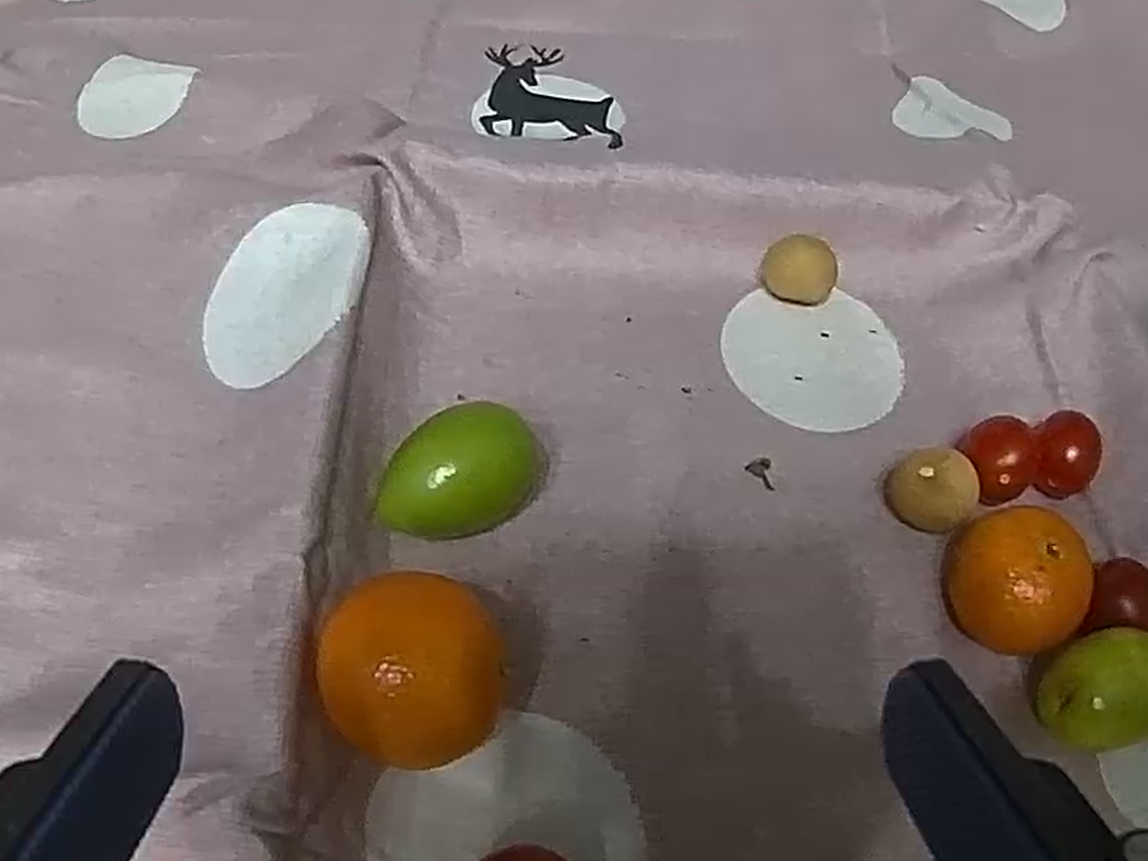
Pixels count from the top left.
<question>Reading the image from its left edge, does the orange @ (409, 648) come later than the pale round fruit @ (935, 486)?</question>
<answer>no</answer>
<question>Between the claim that the orange @ (409, 648) is further left than the pale round fruit @ (935, 486) and the claim that the pale round fruit @ (935, 486) is further left than the orange @ (409, 648), which is mistaken, the second claim or the first claim?</question>
<answer>the second claim</answer>
<question>Which side of the photo, bottom or top, should a crop start from so that the pale round fruit @ (935, 486) disappears before the orange @ (409, 648)?</question>
<answer>top</answer>
